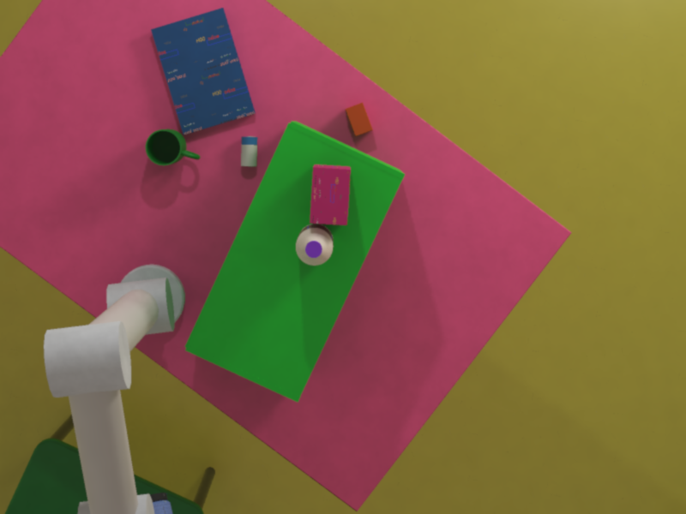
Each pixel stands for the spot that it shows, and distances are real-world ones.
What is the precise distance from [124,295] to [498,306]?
2.647 ft

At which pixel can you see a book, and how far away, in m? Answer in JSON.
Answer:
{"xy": [203, 71], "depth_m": 3.335}

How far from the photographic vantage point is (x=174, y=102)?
10.959 feet

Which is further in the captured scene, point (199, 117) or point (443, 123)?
point (443, 123)

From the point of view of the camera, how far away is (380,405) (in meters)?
3.42

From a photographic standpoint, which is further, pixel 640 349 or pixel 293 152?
pixel 640 349

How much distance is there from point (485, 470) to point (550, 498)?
0.19 m

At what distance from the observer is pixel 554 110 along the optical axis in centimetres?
424.4

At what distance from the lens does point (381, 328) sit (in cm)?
340.5

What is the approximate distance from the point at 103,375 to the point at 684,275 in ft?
7.20

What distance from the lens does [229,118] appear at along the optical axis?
334.3cm

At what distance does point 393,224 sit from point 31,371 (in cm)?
135.7

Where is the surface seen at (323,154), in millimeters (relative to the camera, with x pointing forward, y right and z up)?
(3059, -36, 193)

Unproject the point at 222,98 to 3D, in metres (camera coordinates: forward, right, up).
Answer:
(3.340, -0.248, 0.326)

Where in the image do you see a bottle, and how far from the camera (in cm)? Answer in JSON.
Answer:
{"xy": [315, 244], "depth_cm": 287.5}

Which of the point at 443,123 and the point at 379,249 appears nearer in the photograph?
the point at 379,249

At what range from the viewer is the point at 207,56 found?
3.33 m

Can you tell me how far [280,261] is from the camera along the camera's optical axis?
3.08 meters

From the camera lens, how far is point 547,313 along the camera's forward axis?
4.29m
